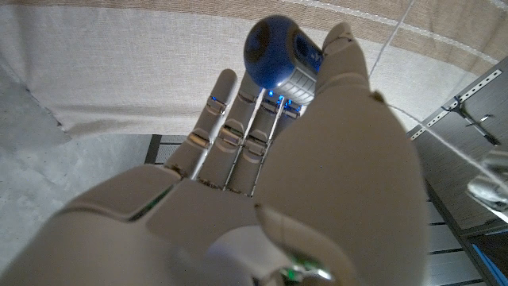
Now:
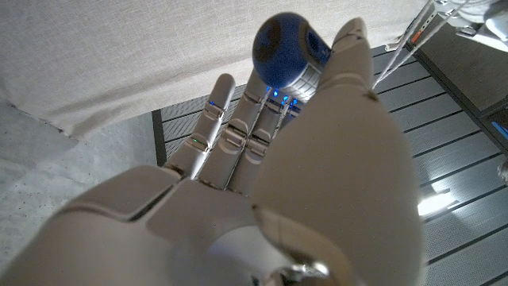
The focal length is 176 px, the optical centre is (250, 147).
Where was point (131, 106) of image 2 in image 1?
[139, 124]
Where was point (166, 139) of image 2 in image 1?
[157, 160]
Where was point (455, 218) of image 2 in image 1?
out of view
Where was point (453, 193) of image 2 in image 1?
out of view
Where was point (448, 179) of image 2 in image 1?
out of view
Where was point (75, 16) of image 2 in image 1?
[126, 42]
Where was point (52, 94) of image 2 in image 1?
[71, 92]
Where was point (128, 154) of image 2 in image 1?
[113, 165]
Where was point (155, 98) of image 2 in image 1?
[165, 125]
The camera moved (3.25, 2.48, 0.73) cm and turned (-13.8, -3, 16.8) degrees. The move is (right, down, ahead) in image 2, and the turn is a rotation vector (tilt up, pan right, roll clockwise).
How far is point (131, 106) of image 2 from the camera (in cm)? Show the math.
In image 1: (139, 124)
Lens distortion: small
With the camera's turn undone = (139, 124) rotated by (13.8, 3, -16.8) degrees = (139, 114)
Parallax in x = 139 - 131 = 8 px, too small to triangulate
Depth by eye ≈ 67.0 cm
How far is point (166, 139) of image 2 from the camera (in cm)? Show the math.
In image 1: (157, 160)
Lens distortion: small
With the camera's turn undone = (157, 160) rotated by (13.8, 3, -16.8) degrees = (170, 143)
Parallax in x = 170 - 166 = 4 px, too small to triangulate
Depth by eye ≈ 148.0 cm
